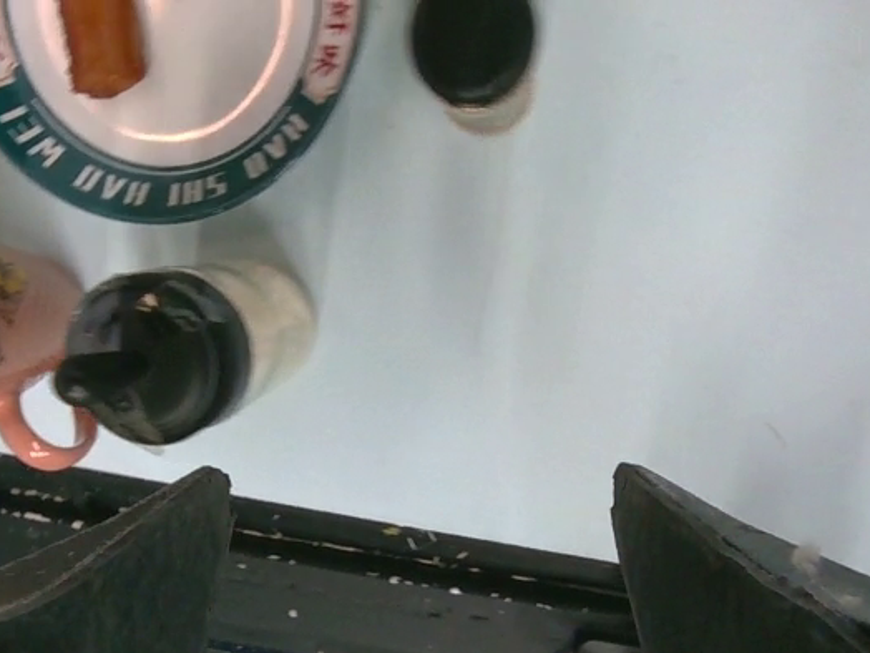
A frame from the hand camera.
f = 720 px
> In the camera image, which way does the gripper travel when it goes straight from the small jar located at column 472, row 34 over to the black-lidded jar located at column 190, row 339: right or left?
left
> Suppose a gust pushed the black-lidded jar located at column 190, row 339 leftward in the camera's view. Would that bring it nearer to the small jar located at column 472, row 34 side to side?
no
